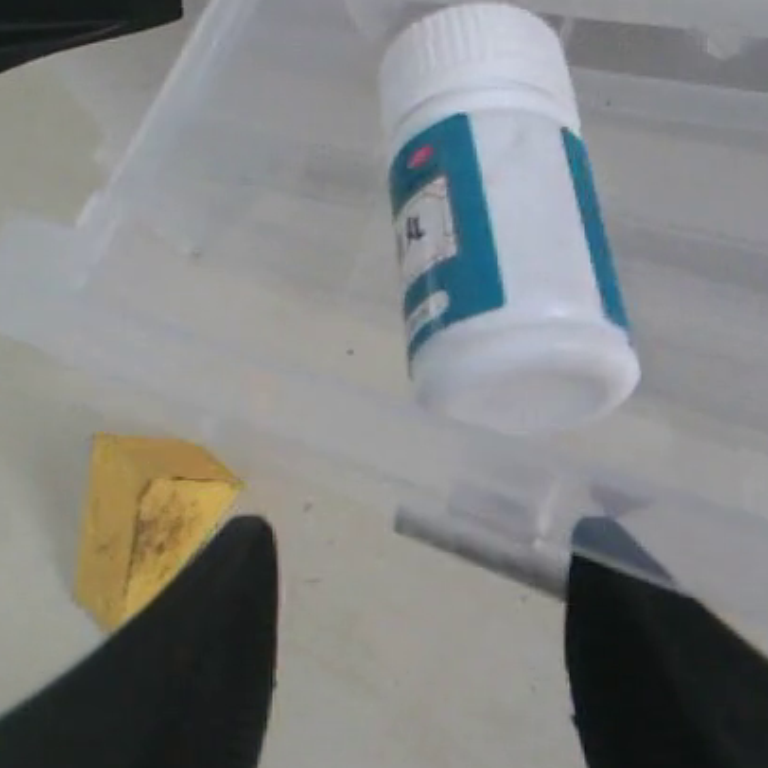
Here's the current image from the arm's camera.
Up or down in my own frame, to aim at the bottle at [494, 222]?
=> Up.
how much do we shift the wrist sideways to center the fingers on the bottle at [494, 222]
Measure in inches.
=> 0.3 inches right.
